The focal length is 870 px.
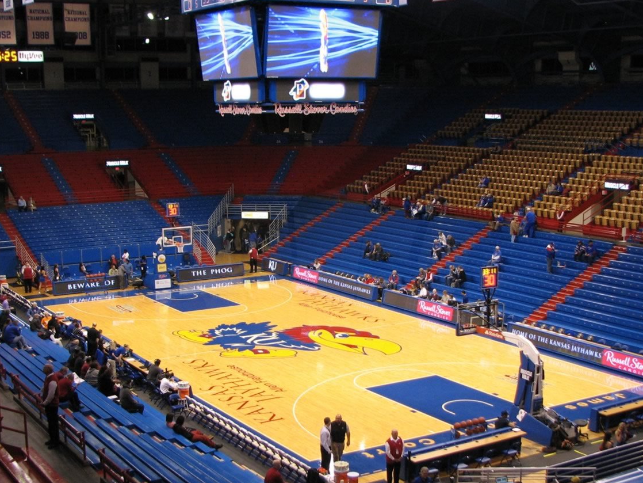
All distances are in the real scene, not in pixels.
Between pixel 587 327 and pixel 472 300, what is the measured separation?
4919mm

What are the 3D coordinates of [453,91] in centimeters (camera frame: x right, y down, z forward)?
(794, -902, 5284)

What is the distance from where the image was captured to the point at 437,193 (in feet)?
135

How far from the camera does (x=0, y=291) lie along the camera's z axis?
32.2 m

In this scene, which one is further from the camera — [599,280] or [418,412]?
[599,280]

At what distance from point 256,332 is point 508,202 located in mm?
13559

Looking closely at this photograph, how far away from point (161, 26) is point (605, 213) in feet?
98.8

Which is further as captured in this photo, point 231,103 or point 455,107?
point 455,107

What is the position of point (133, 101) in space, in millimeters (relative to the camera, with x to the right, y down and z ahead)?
(-11245, -8328, 52502)

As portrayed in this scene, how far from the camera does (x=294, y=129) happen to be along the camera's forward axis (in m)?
19.3

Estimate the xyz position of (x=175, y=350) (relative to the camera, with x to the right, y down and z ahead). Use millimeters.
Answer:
(-4601, 3450, 27401)

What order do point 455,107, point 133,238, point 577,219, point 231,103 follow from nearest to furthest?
point 231,103
point 577,219
point 133,238
point 455,107

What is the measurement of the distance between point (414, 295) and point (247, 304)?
21.8ft

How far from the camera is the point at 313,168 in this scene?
49.7m

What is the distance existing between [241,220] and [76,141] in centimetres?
1049

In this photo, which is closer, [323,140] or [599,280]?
[599,280]

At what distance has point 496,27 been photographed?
45915 millimetres

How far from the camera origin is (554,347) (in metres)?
27.6

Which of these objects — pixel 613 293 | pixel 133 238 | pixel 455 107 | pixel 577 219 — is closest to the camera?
pixel 613 293

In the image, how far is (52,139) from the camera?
159 feet

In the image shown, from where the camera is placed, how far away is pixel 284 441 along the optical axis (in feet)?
64.2

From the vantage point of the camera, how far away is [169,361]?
26080 millimetres

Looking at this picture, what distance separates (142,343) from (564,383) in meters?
13.3
